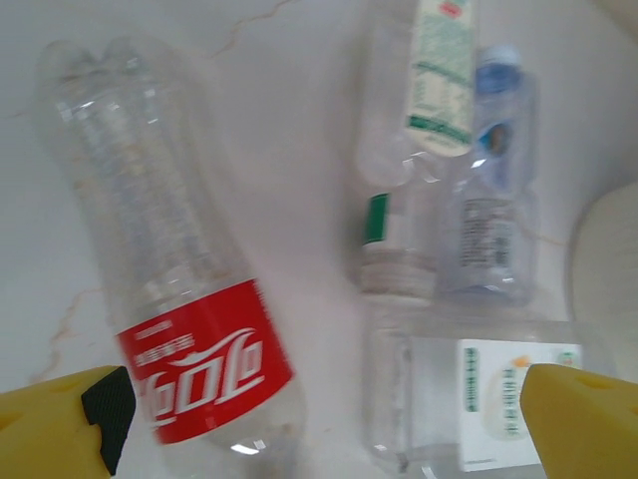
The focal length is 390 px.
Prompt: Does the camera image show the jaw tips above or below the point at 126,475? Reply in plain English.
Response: The jaw tips appear above the point at 126,475 in the camera image.

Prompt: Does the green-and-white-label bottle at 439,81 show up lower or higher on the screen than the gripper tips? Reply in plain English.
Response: In the image, the green-and-white-label bottle at 439,81 appears higher than the gripper tips.

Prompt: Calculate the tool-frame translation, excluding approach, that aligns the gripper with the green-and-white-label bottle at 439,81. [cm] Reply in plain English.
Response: Aligning the claw with the green-and-white-label bottle at 439,81 in gripper coordinates takes 6.1 centimetres to the right and 5.8 centimetres up.

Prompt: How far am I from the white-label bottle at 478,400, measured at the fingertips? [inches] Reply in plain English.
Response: The separation between the fingertips and the white-label bottle at 478,400 measures 5.0 inches.

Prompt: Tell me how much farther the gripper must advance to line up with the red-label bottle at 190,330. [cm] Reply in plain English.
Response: The forward offset of the red-label bottle at 190,330 from the gripper's fingertips along the tool axis is 4.3 centimetres.

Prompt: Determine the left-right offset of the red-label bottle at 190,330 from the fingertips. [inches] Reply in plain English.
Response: Seen from the wrist camera, the red-label bottle at 190,330 is offset from the fingertips by 1.9 inches to the left.

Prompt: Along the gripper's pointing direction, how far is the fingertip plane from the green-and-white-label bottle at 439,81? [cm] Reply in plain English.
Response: The green-and-white-label bottle at 439,81 lies ahead of the gripper tips, along the gripper axis, by 15.4 centimetres.

